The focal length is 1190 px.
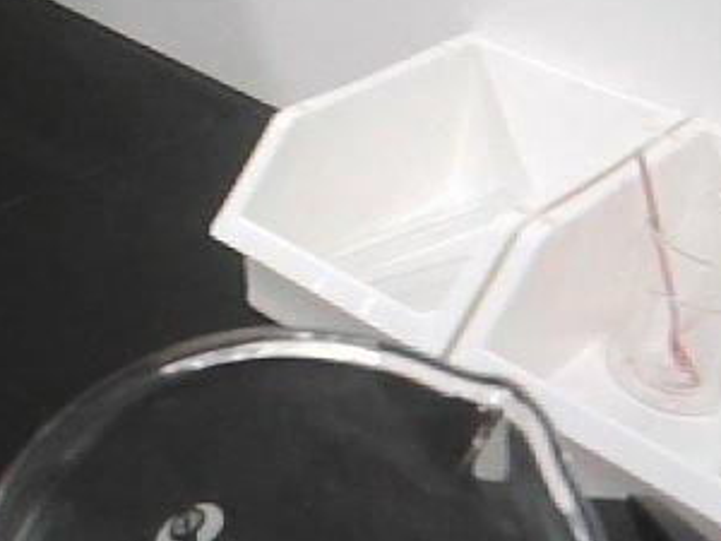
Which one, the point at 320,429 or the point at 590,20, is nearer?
the point at 320,429

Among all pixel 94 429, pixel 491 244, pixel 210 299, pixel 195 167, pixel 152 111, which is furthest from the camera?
pixel 152 111

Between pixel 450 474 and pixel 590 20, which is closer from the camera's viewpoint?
pixel 450 474

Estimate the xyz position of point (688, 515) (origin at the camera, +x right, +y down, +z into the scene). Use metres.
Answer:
(0.142, 0.107, 0.529)

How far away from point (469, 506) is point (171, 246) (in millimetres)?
620

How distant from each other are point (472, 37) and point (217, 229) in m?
0.230

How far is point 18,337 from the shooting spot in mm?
635

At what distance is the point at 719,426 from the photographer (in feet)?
2.054

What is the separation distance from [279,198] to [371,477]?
0.536 metres

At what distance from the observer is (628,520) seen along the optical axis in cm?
11.4

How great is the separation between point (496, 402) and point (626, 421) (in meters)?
0.524

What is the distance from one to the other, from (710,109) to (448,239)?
171mm

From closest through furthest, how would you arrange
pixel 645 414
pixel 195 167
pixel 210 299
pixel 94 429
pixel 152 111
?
pixel 94 429 → pixel 645 414 → pixel 210 299 → pixel 195 167 → pixel 152 111

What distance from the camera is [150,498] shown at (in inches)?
4.56

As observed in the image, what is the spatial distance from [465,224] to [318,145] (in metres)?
0.138

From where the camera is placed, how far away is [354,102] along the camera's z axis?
680 mm

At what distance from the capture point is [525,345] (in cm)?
58.4

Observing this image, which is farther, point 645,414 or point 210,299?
point 210,299

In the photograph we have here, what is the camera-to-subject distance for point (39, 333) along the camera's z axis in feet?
2.104

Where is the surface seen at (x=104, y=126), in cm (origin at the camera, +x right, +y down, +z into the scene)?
(-18.5, -10.5, 84.9)

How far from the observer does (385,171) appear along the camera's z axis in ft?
2.362

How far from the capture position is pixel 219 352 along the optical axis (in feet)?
0.375

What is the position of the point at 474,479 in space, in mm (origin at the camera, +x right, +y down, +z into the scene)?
(11, 21, 118)
